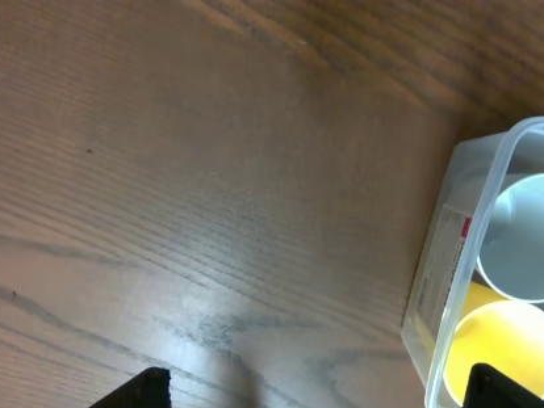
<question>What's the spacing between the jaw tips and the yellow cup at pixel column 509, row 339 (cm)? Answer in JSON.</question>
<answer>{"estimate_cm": 23.2}</answer>
